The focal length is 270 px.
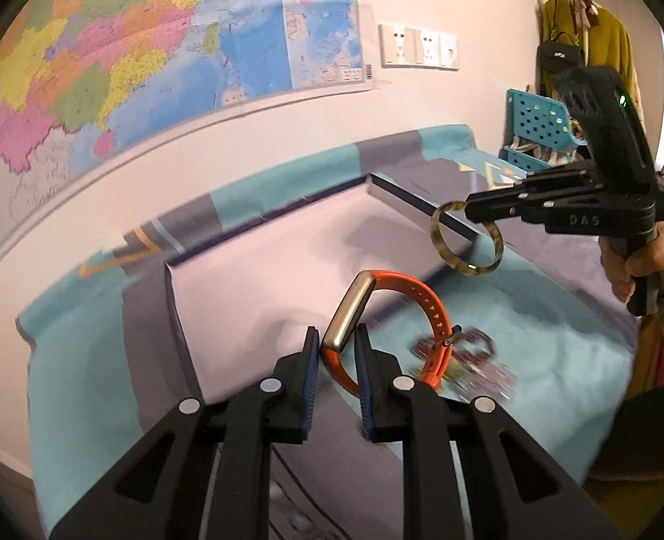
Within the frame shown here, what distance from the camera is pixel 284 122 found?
1.160 feet

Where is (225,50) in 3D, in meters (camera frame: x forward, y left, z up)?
(0.240, 0.140, 0.284)

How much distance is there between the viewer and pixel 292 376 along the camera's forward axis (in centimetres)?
8.1

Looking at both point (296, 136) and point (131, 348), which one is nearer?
point (131, 348)

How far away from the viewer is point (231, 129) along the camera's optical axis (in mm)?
317

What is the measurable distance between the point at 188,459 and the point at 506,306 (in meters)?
0.27

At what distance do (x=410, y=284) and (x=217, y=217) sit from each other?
1.036ft

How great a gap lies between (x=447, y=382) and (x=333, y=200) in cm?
26.4

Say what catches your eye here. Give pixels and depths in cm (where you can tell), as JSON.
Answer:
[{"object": "teal cloth", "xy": [550, 340], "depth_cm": 18.5}, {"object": "orange fitness band", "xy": [393, 314]}]

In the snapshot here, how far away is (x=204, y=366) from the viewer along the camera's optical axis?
20.3cm

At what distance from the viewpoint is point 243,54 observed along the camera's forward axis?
25.6cm

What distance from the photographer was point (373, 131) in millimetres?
447

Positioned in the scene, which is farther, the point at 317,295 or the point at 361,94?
the point at 361,94

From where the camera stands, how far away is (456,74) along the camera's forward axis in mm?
460

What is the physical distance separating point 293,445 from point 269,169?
36.2cm

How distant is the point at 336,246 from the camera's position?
0.989 ft

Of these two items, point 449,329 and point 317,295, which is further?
point 317,295

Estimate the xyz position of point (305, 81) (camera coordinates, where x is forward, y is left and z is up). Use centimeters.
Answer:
(32.9, 4.0, 28.3)
